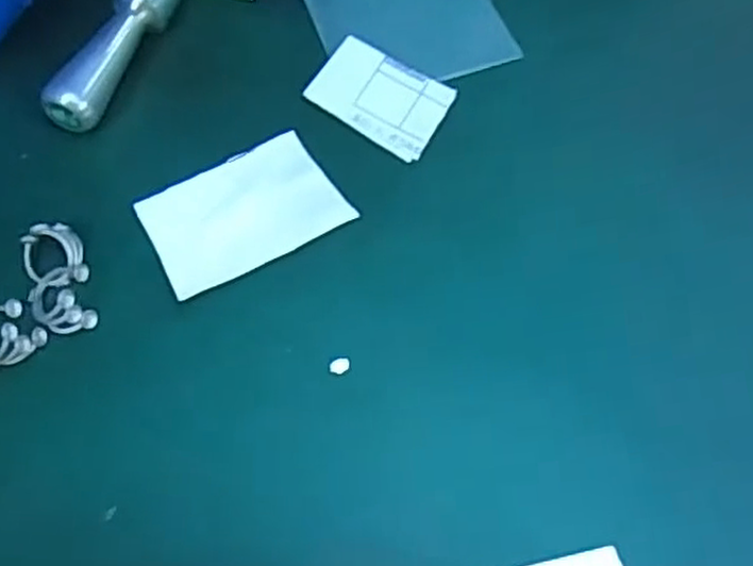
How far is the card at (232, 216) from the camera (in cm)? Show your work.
Edge pixels: (156, 255), (325, 175)
True span ≈ 7.2 cm
Span in the image = sqrt((325 - 156)^2 + (255 - 175)^2) = 187 px
Focal length ≈ 760 px
Distance = focal length * true span / span in the image = 760 * 7.2 / 187 = 29.3 cm
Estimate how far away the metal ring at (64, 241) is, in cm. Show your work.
Edge pixels: (23, 254), (84, 254)
True span ≈ 2.2 cm
Span in the image = 84 - 23 = 61 px
Distance = focal length * true span / span in the image = 760 * 2.2 / 61 = 27.4 cm
